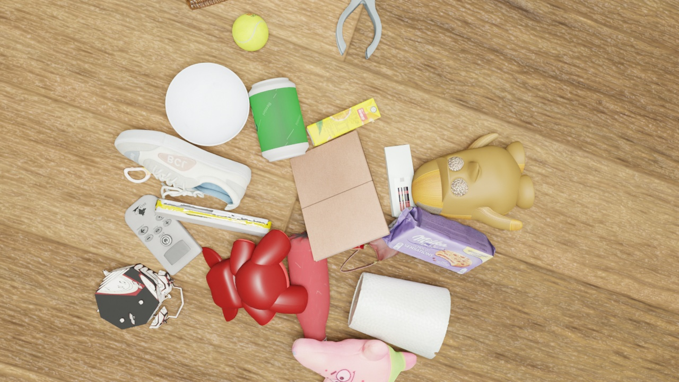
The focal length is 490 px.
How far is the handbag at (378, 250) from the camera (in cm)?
94.9
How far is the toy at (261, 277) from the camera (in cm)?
88.0
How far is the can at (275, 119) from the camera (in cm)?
88.9
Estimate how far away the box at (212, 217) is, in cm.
89.1
